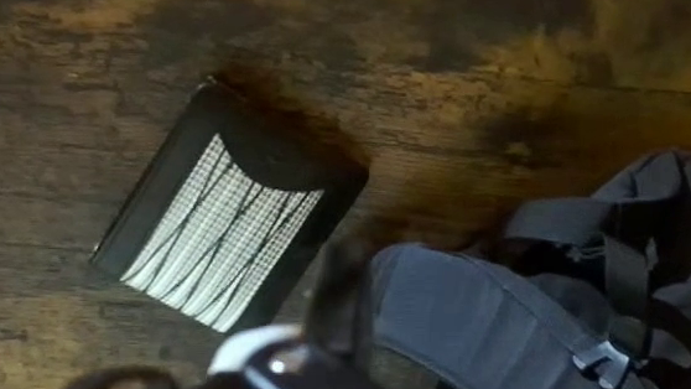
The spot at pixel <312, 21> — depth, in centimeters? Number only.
43.3
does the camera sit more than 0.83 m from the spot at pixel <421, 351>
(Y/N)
N
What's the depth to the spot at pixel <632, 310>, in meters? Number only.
0.322
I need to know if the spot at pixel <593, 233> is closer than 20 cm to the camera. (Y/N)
N
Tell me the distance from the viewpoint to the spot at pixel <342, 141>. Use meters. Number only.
0.452
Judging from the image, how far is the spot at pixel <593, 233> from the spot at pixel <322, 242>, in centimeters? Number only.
15.2
